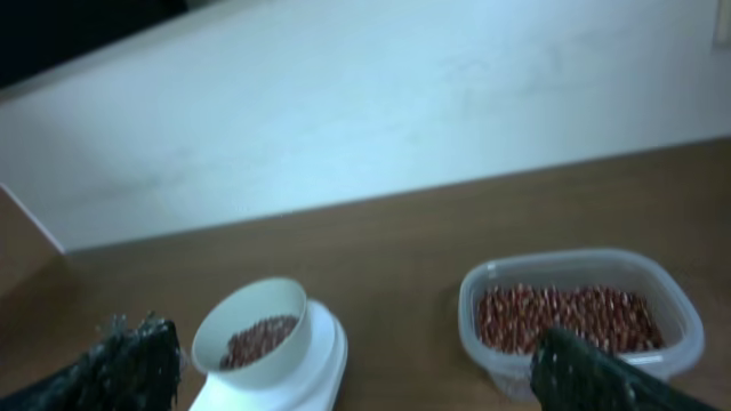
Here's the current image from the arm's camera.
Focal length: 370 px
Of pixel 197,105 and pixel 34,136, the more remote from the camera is pixel 34,136.
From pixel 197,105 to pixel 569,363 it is 736 mm.
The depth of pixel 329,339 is 383 mm.
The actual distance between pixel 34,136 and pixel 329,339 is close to 846 mm.
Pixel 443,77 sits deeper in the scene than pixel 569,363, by 500 mm.
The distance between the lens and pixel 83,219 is 903 mm.
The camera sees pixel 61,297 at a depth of 740 mm.
